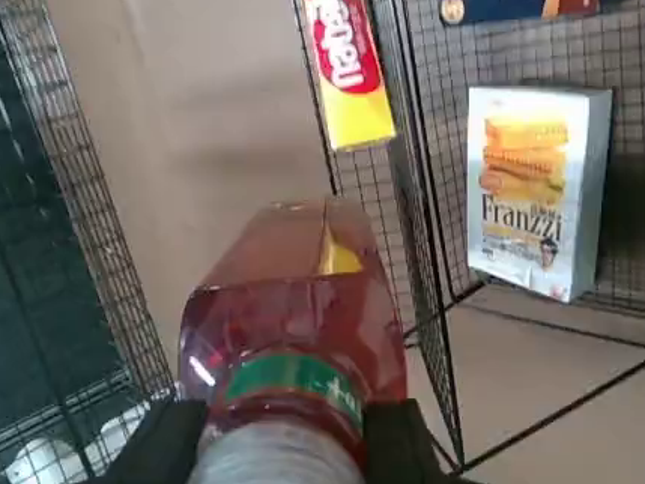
Query: How wide does the white Franzzi box measure? (Unit: mm) Leave out the unit.
Result: 102
Query: The white Franzzi box — real length? (Unit: mm) Leave out the unit.
Result: 158
Query: For this image, determine the depth of the white Franzzi box. (Unit: mm) Leave out the unit.
Result: 420
